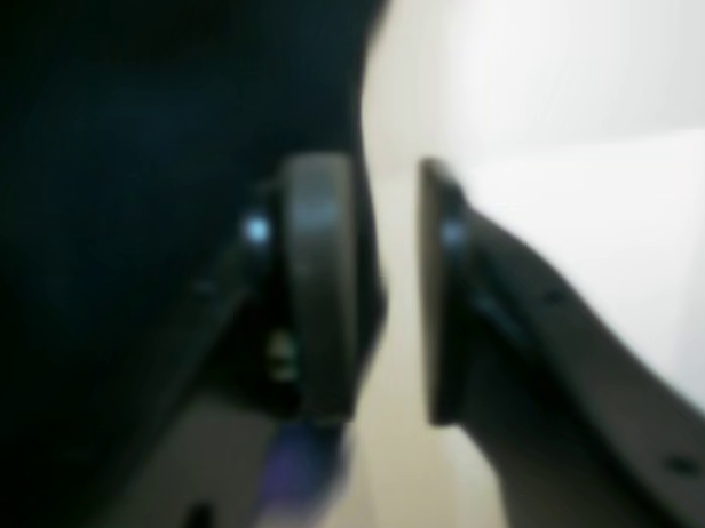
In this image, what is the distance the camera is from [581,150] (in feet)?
0.722

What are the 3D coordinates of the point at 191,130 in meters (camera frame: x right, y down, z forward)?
(-0.042, -0.035, 0.166)

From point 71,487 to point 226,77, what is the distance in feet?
0.440

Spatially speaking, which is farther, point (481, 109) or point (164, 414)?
point (481, 109)

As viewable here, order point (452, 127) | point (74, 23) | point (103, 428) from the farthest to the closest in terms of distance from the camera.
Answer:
point (452, 127) > point (74, 23) > point (103, 428)

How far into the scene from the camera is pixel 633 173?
0.743 ft

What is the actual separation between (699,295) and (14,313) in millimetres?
226

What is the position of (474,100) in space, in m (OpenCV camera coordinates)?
(0.041, -0.055, 0.208)

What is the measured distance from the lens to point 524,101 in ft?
0.703

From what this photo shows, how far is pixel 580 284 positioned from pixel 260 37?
133 mm

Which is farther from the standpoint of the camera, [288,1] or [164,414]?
[288,1]

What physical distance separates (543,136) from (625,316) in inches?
2.78

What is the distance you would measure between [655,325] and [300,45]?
15.8cm

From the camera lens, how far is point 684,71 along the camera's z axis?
0.237m

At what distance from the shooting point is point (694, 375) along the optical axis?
22.8 centimetres

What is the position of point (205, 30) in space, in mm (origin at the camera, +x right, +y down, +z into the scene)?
(-39, -63, 170)

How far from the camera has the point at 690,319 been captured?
23.0 cm

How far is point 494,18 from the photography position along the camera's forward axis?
21.3 cm

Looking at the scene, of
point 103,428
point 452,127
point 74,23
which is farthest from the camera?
point 452,127

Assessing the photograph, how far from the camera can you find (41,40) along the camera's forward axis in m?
0.159

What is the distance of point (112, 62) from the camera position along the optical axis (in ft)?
0.534

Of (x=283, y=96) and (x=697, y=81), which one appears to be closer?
(x=283, y=96)

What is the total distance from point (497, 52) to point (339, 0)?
63 millimetres
